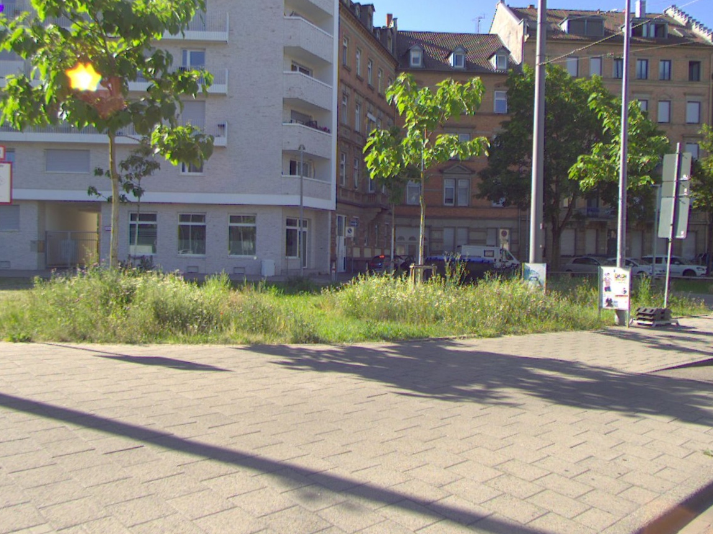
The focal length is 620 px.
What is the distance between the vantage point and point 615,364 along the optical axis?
8.68 metres

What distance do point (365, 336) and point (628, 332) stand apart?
5548 mm

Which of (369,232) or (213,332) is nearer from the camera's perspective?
(213,332)

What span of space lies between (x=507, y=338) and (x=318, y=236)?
27824mm

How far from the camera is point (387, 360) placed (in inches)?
308

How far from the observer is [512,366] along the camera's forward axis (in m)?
7.98

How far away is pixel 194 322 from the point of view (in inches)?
379

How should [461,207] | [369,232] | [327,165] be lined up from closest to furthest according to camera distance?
[327,165] < [369,232] < [461,207]

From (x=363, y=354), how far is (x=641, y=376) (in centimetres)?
345

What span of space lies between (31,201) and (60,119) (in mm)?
26644

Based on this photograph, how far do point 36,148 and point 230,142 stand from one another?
10.5 m

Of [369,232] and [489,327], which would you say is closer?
[489,327]

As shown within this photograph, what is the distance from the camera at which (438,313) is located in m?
11.6

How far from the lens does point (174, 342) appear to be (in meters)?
8.41

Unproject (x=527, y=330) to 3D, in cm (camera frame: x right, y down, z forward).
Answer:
(310, 111, 1153)

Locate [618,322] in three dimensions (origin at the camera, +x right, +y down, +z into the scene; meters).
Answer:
(5.62, 1.14, 13.76)

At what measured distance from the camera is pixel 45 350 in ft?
24.0

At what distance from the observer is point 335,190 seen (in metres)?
37.0

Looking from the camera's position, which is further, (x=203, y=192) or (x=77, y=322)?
(x=203, y=192)

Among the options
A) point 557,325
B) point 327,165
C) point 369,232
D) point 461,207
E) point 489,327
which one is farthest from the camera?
point 461,207

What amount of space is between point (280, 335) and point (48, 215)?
30.4 m

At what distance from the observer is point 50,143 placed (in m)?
32.4

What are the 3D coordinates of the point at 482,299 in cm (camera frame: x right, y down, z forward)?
(244, 62, 1229)
